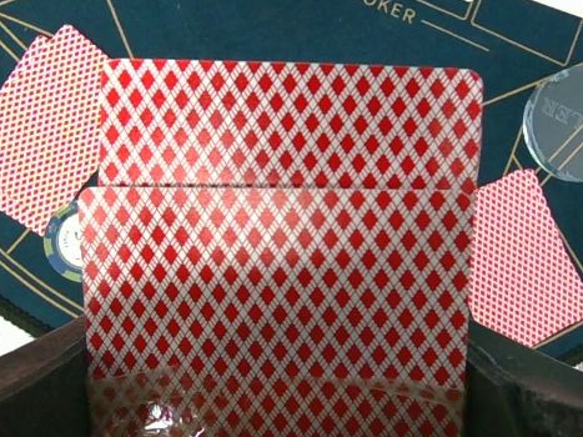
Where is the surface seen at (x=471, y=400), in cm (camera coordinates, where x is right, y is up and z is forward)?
(2.8, -2.8, 8.5)

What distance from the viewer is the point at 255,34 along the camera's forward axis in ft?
0.954

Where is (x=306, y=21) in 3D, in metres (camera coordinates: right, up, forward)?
(0.008, 0.107, 0.294)

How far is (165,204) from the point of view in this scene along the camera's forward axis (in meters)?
0.086

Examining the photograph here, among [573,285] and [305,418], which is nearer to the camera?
[305,418]

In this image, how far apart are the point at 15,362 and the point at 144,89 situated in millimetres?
49

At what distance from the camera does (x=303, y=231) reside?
8.5 centimetres

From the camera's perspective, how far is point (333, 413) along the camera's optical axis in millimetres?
88

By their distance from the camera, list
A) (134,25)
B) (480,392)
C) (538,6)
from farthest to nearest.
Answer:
(538,6), (134,25), (480,392)

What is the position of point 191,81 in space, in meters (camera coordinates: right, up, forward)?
(-0.016, 0.022, 0.088)

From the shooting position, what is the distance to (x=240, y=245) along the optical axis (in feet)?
0.280

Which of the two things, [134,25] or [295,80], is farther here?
[134,25]

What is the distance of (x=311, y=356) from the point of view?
8.7cm

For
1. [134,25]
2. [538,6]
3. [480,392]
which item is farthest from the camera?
[538,6]

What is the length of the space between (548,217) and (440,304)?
0.245 metres

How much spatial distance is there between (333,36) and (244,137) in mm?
226

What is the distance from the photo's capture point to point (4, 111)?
275 mm

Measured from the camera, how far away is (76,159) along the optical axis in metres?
0.278

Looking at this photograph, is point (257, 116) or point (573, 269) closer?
point (257, 116)

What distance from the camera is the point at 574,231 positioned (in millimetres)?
302

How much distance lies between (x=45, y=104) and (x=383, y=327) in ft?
0.824

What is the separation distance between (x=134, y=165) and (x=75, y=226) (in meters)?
0.181
